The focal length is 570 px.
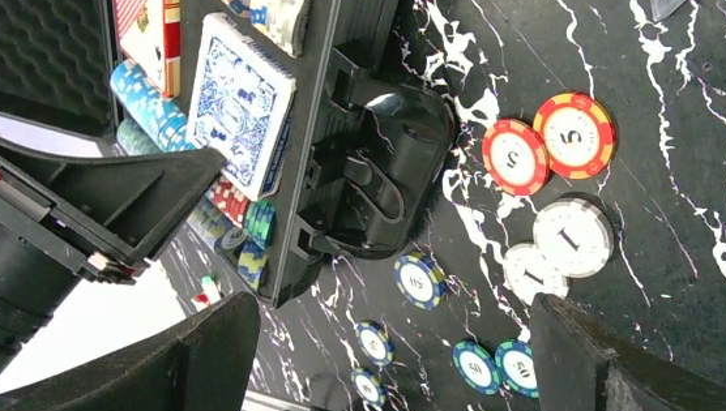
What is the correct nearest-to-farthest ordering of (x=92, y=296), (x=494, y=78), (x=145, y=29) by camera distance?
1. (x=494, y=78)
2. (x=145, y=29)
3. (x=92, y=296)

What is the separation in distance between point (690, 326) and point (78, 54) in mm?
481

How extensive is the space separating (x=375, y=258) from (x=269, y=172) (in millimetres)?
91

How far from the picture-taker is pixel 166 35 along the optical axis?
1.206ft

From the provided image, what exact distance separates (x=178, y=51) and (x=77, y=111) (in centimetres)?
19.9

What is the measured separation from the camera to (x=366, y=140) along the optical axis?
1.121 feet

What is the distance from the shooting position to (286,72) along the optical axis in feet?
0.993

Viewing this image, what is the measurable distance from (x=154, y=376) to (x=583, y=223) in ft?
0.702

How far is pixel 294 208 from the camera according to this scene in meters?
0.355

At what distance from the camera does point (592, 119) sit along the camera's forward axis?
0.239 meters

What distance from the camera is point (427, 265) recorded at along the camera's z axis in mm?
358

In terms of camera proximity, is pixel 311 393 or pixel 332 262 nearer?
pixel 332 262

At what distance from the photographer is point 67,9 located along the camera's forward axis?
45.9 cm

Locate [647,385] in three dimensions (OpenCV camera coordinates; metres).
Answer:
(0.041, 0.026, 0.077)

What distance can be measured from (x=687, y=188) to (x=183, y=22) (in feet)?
0.978

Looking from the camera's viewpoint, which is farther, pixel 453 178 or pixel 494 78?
pixel 453 178

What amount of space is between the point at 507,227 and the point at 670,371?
8.63 inches

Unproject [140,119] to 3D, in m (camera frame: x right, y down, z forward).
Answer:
(-0.159, -0.061, 0.429)

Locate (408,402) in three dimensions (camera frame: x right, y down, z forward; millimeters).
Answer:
(37, 162, 456)

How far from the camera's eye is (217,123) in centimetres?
35.3

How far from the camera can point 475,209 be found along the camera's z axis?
12.41 inches

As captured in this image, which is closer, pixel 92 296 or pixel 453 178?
pixel 453 178

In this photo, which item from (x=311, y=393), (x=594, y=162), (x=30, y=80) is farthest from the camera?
(x=311, y=393)
